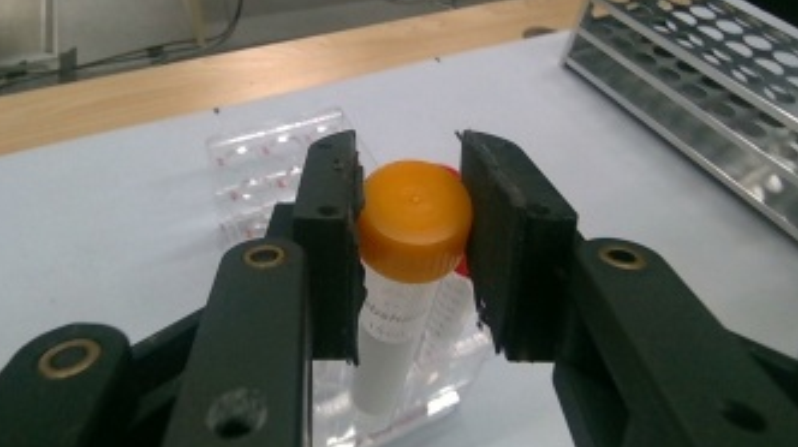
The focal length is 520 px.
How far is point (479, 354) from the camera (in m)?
0.21
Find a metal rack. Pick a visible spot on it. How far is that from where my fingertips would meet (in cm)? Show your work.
Where the fingertips would meet: at (402, 177), depth ≈ 11.2 cm
Metal rack: at (743, 92), depth ≈ 33.8 cm
Forward = object depth - fingertip depth = 33.8 - 11.2 = 22.6 cm
Right of the fingertips ≈ 24.4 cm
Down from the fingertips ≈ -5.2 cm
Distance = sqrt(forward^2 + right^2 + down^2) = sqrt(22.6^2 + 24.4^2 + (-5.2)^2) = 33.7 cm
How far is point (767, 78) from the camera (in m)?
0.34
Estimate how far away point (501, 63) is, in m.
0.47
